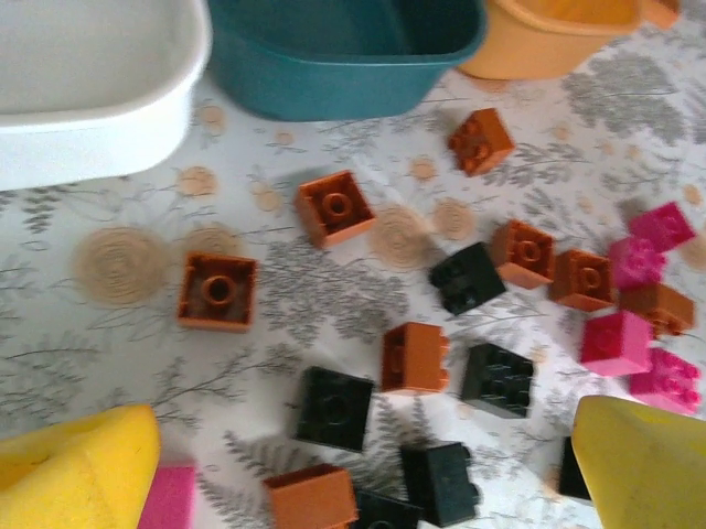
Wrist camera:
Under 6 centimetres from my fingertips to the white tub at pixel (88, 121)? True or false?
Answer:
false
